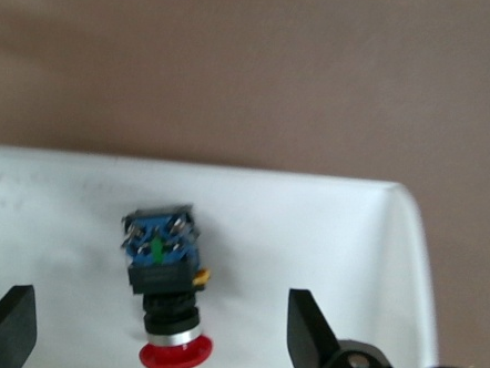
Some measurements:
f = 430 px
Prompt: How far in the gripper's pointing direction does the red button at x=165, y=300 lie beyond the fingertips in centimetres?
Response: 7.4

